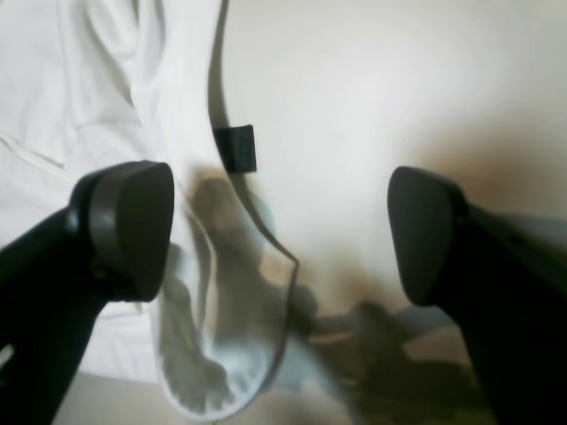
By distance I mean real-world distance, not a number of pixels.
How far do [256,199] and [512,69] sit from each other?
0.103 meters

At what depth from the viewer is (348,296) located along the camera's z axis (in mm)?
138

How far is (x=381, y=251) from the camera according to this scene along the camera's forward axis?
5.08 inches

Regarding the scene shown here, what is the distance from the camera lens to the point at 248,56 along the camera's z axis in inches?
5.40

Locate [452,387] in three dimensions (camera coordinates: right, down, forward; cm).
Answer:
(6.7, 6.9, 12.8)

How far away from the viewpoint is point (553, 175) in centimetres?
10.2

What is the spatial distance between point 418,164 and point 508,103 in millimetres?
32

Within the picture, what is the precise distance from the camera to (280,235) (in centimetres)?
14.5

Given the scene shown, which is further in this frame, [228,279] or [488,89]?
[228,279]

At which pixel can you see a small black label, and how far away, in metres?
[236,147], 0.145 metres

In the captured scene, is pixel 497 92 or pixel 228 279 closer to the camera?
pixel 497 92

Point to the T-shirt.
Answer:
[76,118]

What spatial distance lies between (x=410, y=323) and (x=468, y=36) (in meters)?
0.105

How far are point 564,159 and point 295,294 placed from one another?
10.8cm

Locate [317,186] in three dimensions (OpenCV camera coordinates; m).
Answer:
(0.014, -0.011, 0.135)

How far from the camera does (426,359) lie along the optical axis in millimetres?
130

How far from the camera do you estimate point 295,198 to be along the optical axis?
14.0 cm

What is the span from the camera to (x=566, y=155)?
10.0 cm
